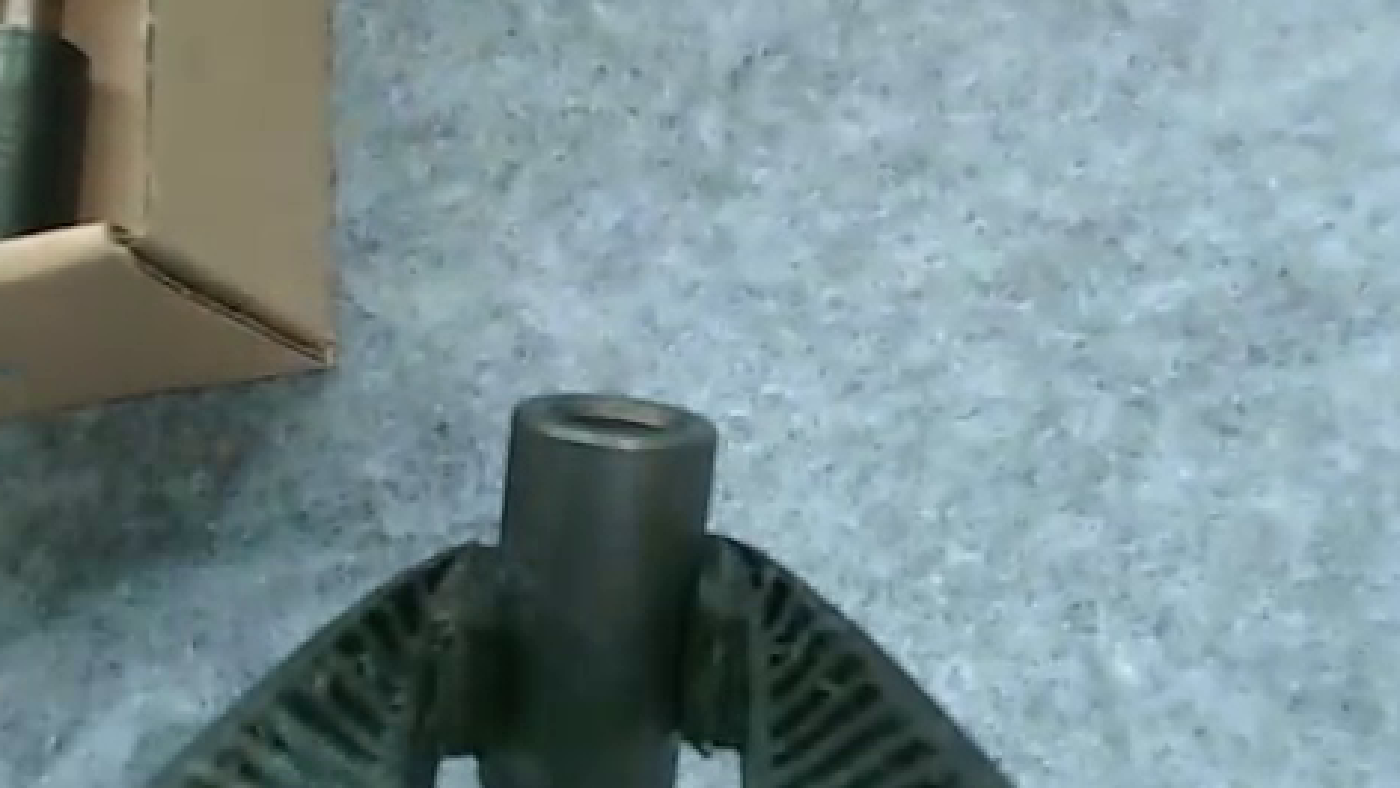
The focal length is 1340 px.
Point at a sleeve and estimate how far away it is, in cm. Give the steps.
Position in the image: (601, 498)
Opposite edges: (517, 602), (685, 625)
Size in the image = √((685 − 517)² + (625 − 602)²) = 170 px
Actual size ≈ 1.5 cm
Depth = focal length × actual size / size in the image = 1340 × 1.5 / 170 = 11.8 cm
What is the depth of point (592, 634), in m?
0.115
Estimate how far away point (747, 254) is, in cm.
18.5
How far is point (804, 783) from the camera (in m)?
0.094
